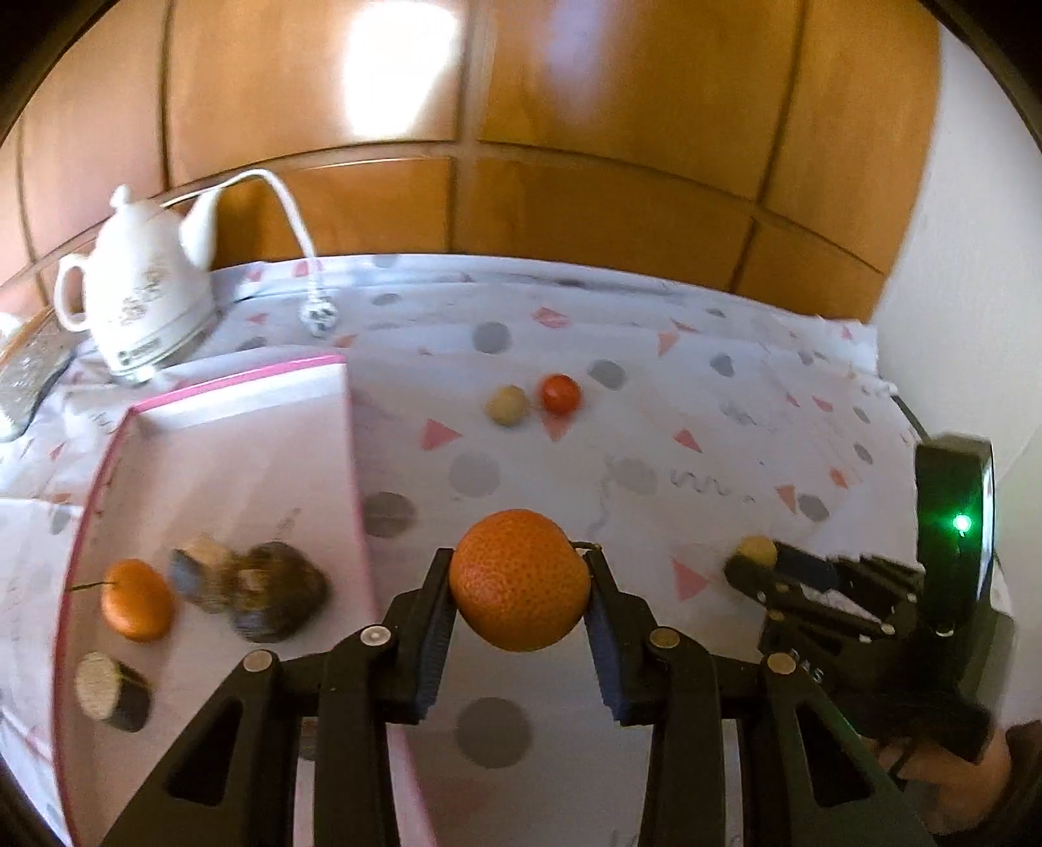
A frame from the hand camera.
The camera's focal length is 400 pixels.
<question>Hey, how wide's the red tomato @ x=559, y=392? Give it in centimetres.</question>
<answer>2.9 cm</answer>
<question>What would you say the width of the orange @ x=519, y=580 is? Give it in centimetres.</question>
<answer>3.4 cm</answer>
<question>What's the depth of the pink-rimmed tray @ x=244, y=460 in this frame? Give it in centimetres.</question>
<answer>20.7 cm</answer>
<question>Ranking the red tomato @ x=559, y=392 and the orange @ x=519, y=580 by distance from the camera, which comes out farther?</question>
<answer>the red tomato</answer>
